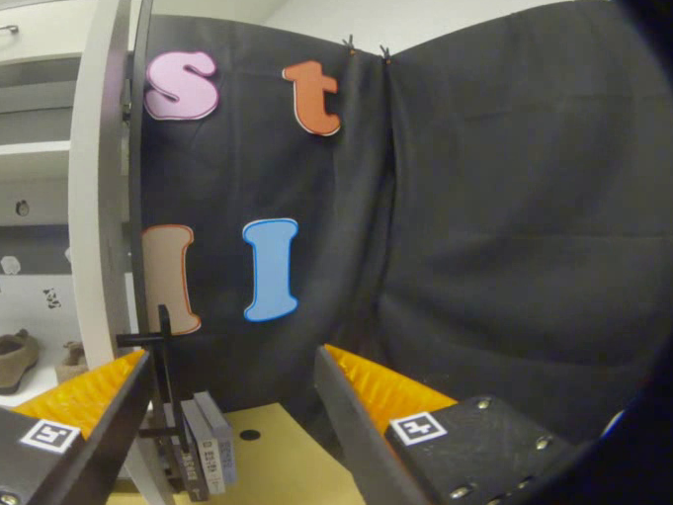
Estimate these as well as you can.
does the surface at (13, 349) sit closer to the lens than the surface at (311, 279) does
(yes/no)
Yes.
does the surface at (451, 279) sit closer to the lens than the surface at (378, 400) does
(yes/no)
No.
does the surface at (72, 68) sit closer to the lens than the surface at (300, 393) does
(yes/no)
Yes.
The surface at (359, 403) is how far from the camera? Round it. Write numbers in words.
Ten centimetres.
